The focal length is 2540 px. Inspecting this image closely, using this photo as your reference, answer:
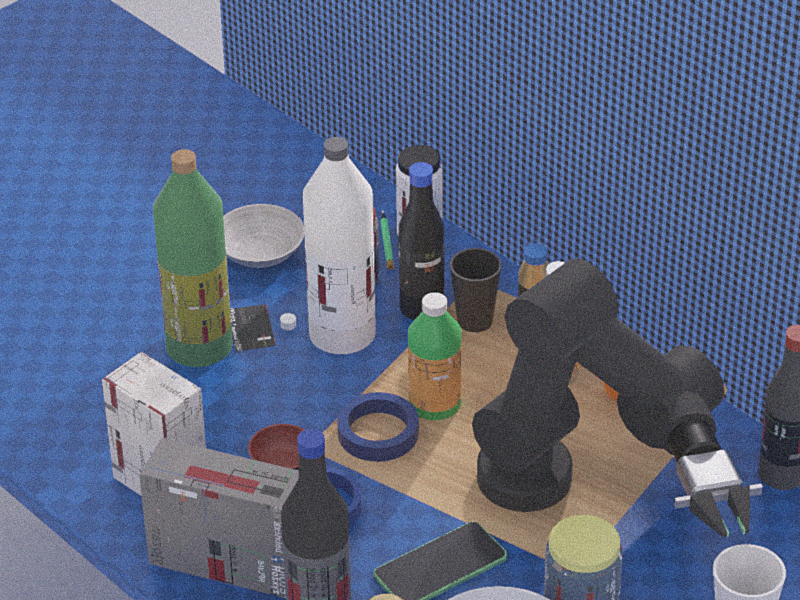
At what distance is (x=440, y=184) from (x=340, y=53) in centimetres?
72.2

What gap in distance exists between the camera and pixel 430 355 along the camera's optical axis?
316.5 cm

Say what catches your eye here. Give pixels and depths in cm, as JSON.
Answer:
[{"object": "box", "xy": [216, 515], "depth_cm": 295.4}, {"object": "jar", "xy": [583, 560], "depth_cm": 289.9}]

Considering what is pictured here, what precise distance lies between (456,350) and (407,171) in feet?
1.132

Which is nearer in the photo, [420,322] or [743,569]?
[743,569]

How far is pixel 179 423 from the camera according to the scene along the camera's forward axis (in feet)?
9.972

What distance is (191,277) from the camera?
126.77 inches

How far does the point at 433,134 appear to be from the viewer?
13.195ft

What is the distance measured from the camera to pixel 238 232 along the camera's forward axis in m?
3.511

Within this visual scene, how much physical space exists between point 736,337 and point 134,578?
1.068 m

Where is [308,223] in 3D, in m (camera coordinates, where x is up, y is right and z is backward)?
(0.097, -0.116, -3.219)

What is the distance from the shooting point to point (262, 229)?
3520 millimetres

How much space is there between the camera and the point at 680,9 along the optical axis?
344.2 centimetres

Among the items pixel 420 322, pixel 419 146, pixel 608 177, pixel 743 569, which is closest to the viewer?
pixel 743 569

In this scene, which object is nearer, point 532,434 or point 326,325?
point 532,434

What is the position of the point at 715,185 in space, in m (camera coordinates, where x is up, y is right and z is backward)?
(0.160, 0.441, -3.558)

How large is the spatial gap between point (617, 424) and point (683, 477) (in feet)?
0.870

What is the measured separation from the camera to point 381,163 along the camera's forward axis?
4.174 m
